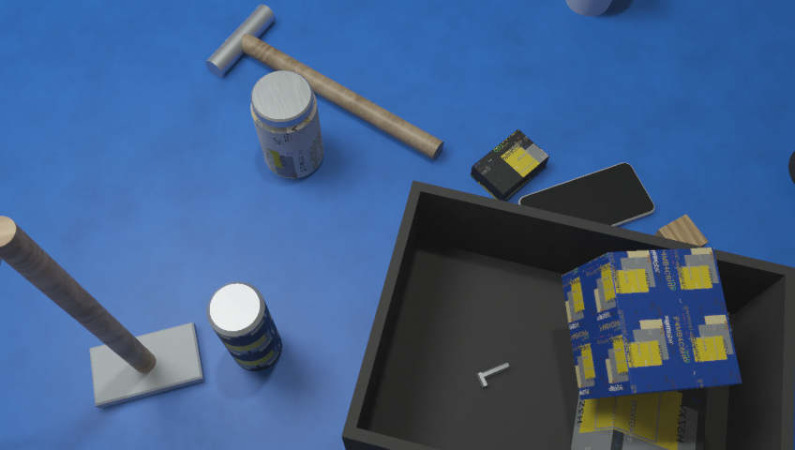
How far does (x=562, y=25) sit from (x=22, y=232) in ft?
2.411

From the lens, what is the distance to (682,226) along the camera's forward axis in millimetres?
816

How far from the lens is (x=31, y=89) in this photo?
92.8 cm

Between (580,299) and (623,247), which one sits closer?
(580,299)

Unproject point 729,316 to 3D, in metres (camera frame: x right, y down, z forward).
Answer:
(0.365, 0.100, 0.810)

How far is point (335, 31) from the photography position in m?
0.975

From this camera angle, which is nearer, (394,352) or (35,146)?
(394,352)

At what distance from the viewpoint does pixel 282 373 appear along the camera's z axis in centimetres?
77.8

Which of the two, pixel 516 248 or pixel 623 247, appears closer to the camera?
pixel 623 247

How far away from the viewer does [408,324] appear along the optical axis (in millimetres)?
800

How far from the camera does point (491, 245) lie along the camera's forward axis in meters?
0.808

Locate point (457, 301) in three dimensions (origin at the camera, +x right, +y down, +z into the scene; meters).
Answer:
(0.067, 0.084, 0.812)

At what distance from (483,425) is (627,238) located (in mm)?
238

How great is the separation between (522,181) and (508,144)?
0.157ft

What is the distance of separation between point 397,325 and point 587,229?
22.7 centimetres

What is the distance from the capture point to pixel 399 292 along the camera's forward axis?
783 mm

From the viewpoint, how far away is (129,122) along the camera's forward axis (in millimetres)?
909
